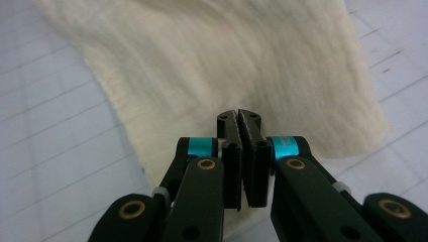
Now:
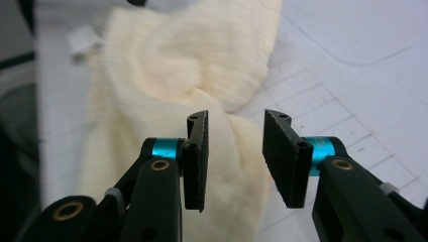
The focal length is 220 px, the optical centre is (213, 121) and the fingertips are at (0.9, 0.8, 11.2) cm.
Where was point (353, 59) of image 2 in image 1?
out of view
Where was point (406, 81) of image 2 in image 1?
out of view
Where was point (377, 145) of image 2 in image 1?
[407, 64]
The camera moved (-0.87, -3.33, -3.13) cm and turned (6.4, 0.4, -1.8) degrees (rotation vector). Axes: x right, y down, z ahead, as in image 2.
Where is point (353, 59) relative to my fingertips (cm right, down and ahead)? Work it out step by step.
Match in image 1: out of view, so can't triangulate
Depth by eye ≈ 20.7 cm
Right of the camera ≈ 13.4 cm
Down from the camera ≈ -5.9 cm
Offset = (right, down, depth) - fingertips = (13.4, -5.9, 20.7) - (0.9, 0.8, 11.2) = (12.5, -6.7, 9.5) cm
Would closing now pinch that exact spot? no
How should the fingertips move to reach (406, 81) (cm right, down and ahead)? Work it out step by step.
Match in image 1: out of view, so can't triangulate
Depth by eye ≈ 19.1 cm
Right of the camera ≈ 17.0 cm
Down from the camera ≈ -3.6 cm
Offset = (right, down, depth) - fingertips = (17.0, -3.6, 19.1) - (0.9, 0.8, 11.2) = (16.1, -4.4, 7.9) cm
Would closing now pinch that exact spot? no
